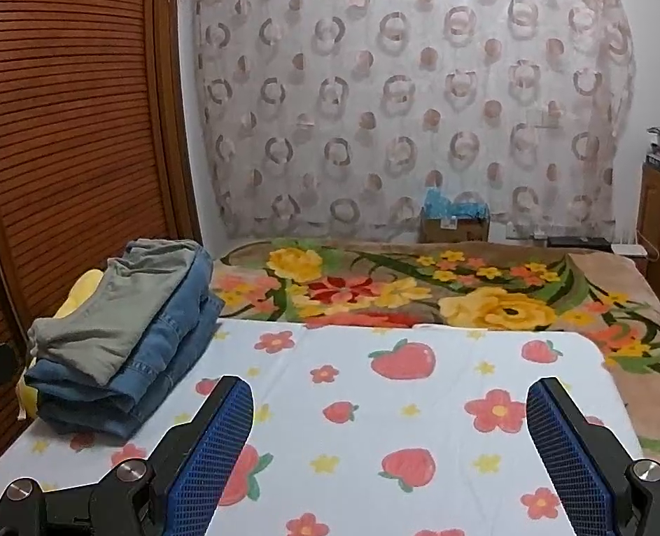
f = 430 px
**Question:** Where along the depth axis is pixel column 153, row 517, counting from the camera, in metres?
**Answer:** Maybe 0.07 metres.

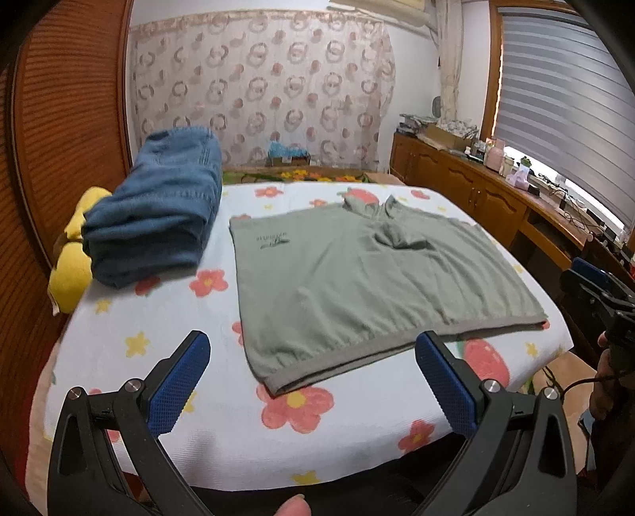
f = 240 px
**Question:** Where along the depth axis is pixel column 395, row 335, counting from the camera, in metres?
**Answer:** Maybe 0.21 metres.

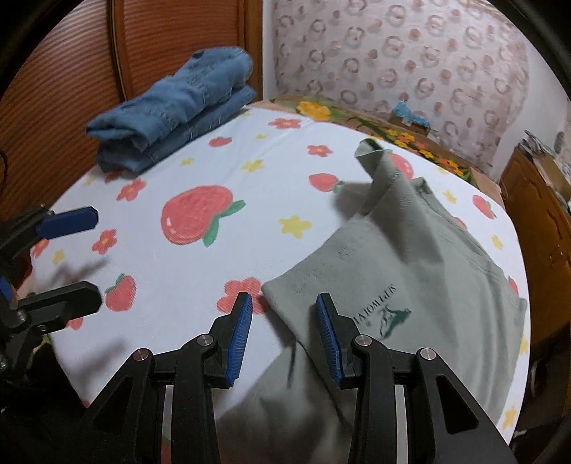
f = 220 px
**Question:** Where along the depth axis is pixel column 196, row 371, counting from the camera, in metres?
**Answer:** Maybe 0.06 metres.

